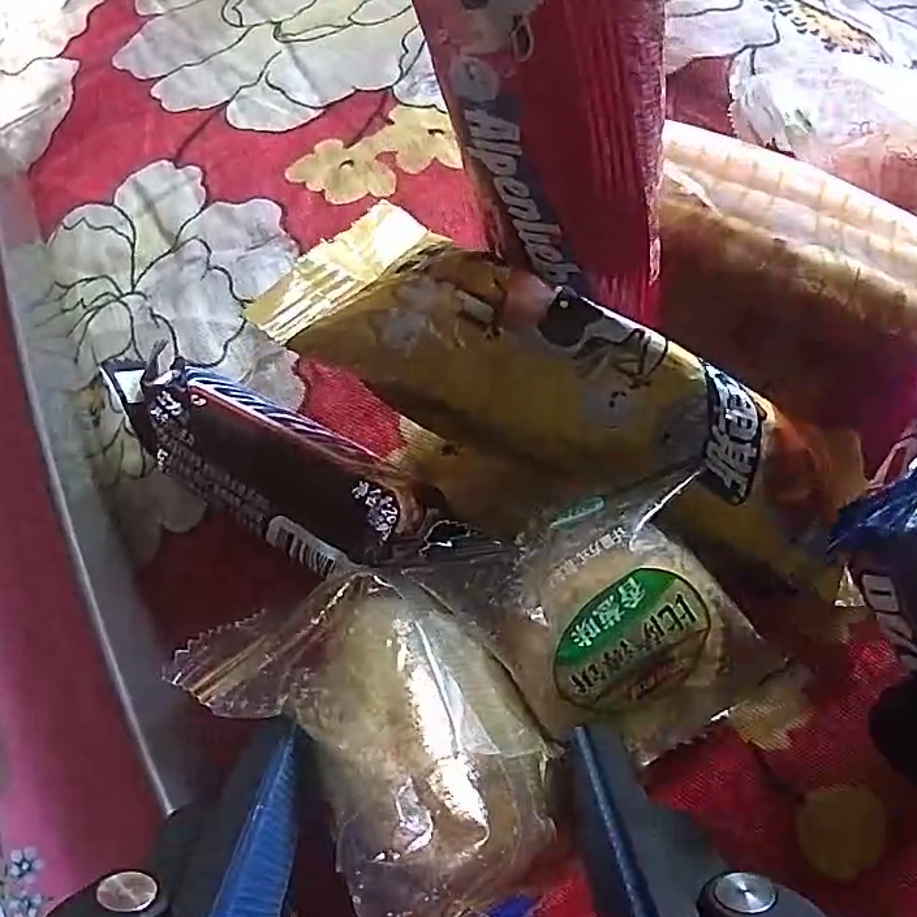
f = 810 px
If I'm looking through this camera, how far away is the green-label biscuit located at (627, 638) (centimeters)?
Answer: 10.6 cm
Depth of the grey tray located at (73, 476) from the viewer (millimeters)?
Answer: 138 mm
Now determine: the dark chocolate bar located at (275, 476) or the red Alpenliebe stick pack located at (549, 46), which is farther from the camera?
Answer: The dark chocolate bar
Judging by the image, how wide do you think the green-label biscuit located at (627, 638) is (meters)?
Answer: 0.030 m
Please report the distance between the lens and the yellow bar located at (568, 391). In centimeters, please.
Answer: 11.0 cm
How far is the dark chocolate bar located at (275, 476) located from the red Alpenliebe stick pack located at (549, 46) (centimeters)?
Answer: 7.7 cm
